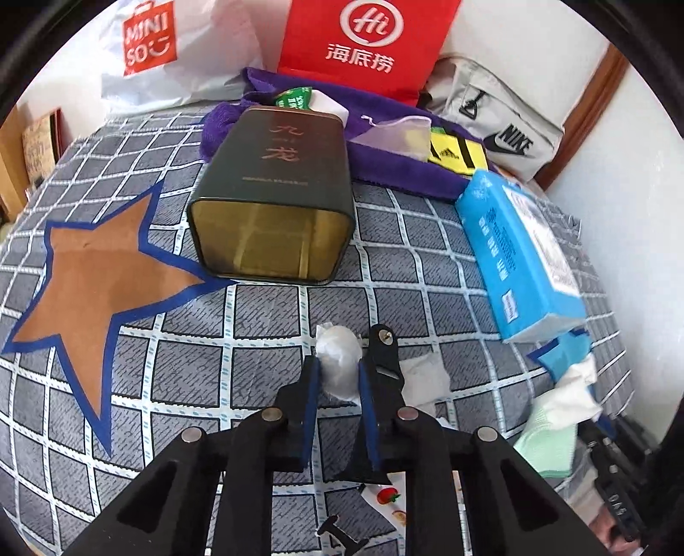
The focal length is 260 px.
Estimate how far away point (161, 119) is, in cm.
21.5
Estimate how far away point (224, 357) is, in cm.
12.5
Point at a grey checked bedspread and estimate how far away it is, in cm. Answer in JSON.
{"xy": [265, 312], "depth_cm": 14.3}
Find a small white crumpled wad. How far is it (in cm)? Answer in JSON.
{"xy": [338, 364], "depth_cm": 11.6}
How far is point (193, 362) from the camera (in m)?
0.118
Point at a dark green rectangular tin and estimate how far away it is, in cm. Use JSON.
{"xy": [278, 201], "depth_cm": 10.4}
